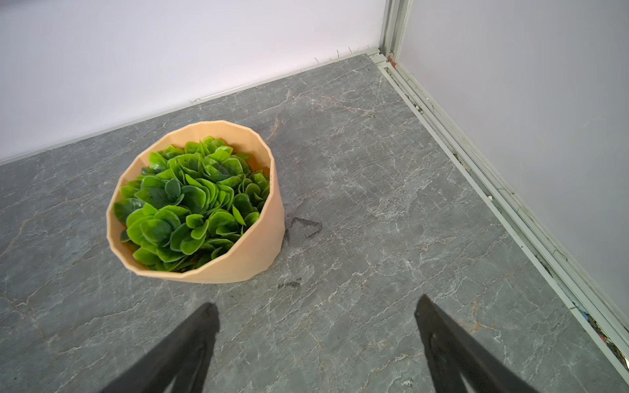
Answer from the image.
The z-distance from the camera to the grey tabletop at x=374, y=190 is 30.4 cm.
Measured from the camera, the spot at pixel x=190, y=15 is 34.1 cm away.
The camera is separated from the spot at pixel x=282, y=137 by 36.1 cm.
Measured from the camera, the spot at pixel x=397, y=310 is 23.6 cm away.
